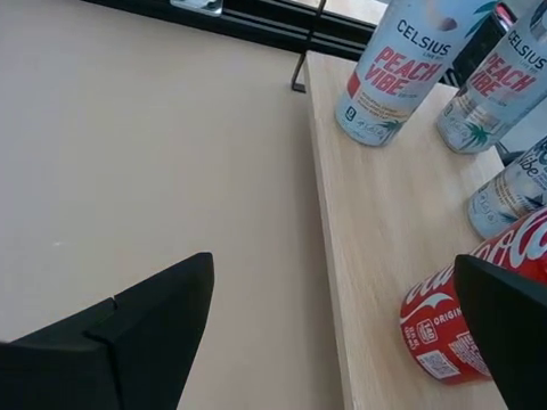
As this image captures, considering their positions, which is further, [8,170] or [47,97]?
[47,97]

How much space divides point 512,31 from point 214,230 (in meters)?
0.270

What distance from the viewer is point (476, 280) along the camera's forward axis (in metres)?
0.090

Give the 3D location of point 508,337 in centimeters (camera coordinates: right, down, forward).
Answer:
(5.3, 3.0, 7.8)

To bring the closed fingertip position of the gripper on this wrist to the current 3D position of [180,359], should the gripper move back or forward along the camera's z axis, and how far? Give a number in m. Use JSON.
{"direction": "back", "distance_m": 0.022}

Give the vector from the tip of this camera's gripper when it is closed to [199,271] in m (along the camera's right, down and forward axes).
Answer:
(-0.037, -0.002, -0.013)

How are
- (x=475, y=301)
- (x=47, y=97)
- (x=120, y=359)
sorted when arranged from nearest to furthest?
(x=120, y=359) < (x=475, y=301) < (x=47, y=97)

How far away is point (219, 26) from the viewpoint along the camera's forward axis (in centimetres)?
39.9

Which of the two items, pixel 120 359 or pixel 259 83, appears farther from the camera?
pixel 259 83

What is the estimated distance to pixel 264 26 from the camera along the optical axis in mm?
406

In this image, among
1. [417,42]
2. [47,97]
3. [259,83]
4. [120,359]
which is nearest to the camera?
[120,359]

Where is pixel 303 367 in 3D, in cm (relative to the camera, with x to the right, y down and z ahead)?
(2.0, 10.7, 24.1)

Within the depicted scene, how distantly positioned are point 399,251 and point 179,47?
0.961ft

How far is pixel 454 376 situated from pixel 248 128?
0.255 m

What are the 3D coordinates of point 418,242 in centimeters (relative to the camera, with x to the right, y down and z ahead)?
(10.8, 2.7, 26.5)

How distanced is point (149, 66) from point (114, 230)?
0.572 feet

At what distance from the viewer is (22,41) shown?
32.8cm

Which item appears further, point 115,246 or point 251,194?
point 251,194

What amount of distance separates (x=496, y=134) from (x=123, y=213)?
0.308 meters

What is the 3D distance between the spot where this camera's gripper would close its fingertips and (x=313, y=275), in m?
0.175

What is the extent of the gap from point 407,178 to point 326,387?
0.562 feet

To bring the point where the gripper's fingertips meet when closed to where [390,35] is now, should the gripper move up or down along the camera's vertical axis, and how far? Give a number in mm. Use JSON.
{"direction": "up", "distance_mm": 129}

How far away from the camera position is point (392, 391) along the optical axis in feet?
0.662

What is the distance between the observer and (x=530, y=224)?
0.149 metres

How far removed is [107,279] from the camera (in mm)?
241

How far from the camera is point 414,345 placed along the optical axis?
206 mm

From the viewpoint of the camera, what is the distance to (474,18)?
0.693 feet
